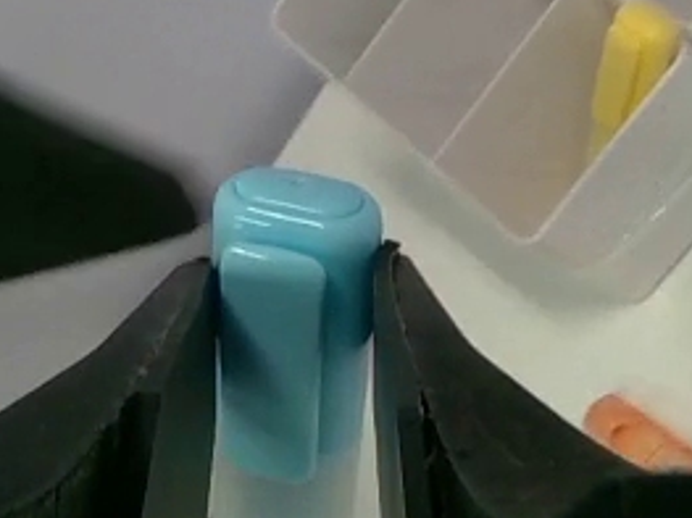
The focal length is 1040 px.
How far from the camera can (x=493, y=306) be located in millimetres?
472

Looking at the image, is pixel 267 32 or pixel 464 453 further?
pixel 267 32

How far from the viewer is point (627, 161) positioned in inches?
14.37

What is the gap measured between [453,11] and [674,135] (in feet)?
0.343

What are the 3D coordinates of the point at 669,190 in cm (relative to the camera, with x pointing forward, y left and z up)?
(38.1, -11.8, 2.5)

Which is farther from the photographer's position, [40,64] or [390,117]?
[40,64]

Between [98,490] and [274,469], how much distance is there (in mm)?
74

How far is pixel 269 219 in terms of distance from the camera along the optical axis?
139 millimetres

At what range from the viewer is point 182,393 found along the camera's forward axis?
10.8 centimetres

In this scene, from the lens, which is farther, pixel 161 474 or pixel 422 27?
pixel 422 27

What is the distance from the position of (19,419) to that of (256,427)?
0.059 metres

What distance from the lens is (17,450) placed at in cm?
8.4

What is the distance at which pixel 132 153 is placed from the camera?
0.657 ft

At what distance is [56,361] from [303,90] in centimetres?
24.4

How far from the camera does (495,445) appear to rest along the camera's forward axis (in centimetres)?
8.4

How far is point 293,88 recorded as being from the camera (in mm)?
673

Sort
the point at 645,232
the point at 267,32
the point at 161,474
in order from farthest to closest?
the point at 267,32
the point at 645,232
the point at 161,474

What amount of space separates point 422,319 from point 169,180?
0.314 feet

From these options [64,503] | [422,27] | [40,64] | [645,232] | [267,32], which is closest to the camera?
[64,503]

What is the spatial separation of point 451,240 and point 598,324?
104 mm

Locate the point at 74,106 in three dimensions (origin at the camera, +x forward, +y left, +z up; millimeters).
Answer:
(618, 163, 92)

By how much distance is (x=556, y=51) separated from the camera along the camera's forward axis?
38.6cm

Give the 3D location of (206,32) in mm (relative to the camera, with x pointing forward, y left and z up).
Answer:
(632, 86, 140)
